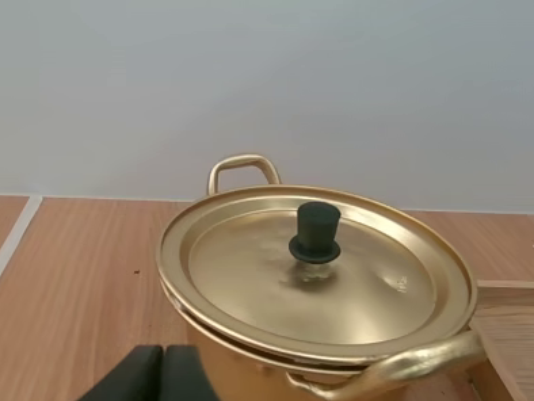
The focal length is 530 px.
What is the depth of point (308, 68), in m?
0.436
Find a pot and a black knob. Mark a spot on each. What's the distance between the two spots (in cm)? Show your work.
Pot: at (319, 298), depth ~ 25.8 cm
Black knob: at (313, 245), depth ~ 27.9 cm
Difference across the image ~ 2.5 cm
Depth difference = 27.9 - 25.8 = 2.1 cm
Total distance = sqrt(difference across the image**2 + depth difference**2) = sqrt(2.5**2 + 2.1**2) = 3.3 cm
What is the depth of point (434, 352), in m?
0.207
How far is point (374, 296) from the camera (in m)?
0.262
